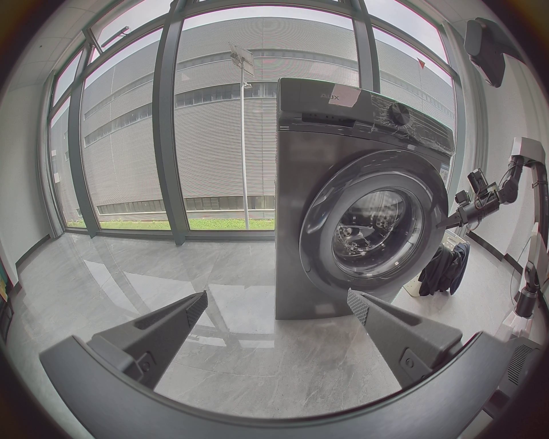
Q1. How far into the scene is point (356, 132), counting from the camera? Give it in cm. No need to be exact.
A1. 28

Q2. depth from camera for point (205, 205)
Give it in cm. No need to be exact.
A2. 116

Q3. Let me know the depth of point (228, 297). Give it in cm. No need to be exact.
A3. 71

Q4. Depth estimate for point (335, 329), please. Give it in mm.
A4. 538

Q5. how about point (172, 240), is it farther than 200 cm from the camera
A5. No

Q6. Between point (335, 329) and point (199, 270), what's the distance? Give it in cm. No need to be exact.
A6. 85

